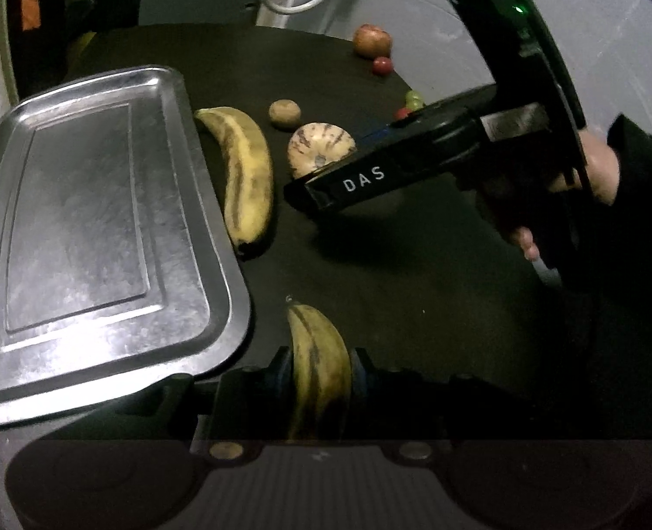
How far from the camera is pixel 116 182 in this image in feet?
0.66

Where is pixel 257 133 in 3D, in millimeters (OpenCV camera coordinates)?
(-51, -99, 225)

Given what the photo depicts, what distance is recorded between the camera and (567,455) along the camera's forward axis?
44 mm

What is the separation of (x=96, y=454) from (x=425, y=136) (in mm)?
166

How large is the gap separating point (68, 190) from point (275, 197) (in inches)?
6.66

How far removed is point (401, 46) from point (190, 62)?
33.7 centimetres

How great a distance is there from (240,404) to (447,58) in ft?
1.56

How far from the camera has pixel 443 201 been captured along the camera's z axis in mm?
313

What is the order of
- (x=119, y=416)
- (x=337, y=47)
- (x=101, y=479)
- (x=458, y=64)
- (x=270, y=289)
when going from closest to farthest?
(x=101, y=479) → (x=119, y=416) → (x=270, y=289) → (x=458, y=64) → (x=337, y=47)

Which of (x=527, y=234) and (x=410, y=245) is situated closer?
(x=527, y=234)

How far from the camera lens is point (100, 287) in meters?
0.16

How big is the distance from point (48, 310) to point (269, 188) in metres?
0.17

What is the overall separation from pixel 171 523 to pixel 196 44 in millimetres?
485

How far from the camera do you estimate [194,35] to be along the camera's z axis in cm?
35.4

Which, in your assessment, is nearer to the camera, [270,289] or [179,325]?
[179,325]

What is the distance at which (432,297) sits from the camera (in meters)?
0.24

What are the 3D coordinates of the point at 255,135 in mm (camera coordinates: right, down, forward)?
(-52, -96, 221)

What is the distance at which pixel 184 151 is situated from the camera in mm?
222

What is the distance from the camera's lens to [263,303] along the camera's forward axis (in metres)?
0.20

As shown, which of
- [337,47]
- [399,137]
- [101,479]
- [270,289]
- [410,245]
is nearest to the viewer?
[101,479]

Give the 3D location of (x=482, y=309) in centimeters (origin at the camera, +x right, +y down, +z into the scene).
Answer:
(13.6, 3.8, 25.6)

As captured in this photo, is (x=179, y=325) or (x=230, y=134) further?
(x=230, y=134)

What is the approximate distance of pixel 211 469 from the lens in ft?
0.16
